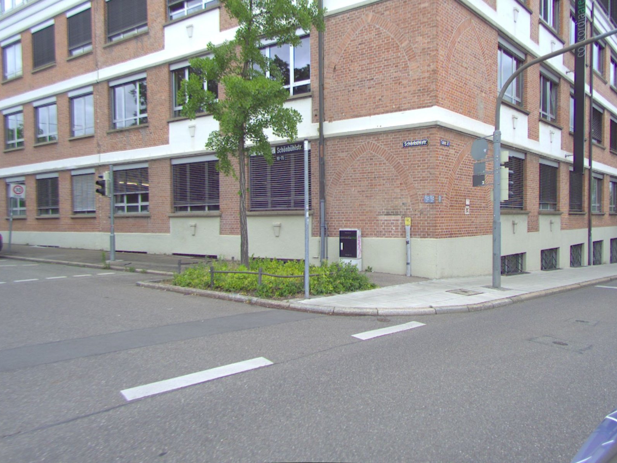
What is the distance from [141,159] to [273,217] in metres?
7.03

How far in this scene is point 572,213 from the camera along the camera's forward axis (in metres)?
18.0

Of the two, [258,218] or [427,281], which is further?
[258,218]

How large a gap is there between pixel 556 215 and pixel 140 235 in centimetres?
1800

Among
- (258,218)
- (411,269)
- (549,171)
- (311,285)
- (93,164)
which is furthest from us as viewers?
(93,164)

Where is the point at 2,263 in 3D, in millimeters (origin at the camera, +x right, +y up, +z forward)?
(-10584, -1067, 13301)

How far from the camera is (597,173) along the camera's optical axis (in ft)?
69.0

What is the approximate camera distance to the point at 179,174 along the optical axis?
16.6m

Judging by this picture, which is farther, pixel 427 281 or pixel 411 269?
pixel 411 269

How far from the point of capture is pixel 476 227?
12045mm

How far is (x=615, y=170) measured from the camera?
2292 cm

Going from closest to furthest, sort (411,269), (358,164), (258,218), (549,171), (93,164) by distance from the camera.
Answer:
(411,269), (358,164), (258,218), (549,171), (93,164)

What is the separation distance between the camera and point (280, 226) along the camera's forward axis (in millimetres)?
12918

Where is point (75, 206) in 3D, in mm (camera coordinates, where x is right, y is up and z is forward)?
(-11406, 1177, 18817)

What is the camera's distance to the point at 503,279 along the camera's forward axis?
11390mm

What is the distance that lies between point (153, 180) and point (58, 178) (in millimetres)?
6892

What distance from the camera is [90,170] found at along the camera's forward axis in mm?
18068

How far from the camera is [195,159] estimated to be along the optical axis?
1485 cm

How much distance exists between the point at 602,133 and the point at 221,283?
24.1 metres

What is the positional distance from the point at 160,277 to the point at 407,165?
751 cm

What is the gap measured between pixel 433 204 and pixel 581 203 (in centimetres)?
1400

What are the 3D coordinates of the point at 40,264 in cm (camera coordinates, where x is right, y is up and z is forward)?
(-934, -111, 1342)

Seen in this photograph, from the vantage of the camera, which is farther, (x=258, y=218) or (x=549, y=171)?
(x=549, y=171)
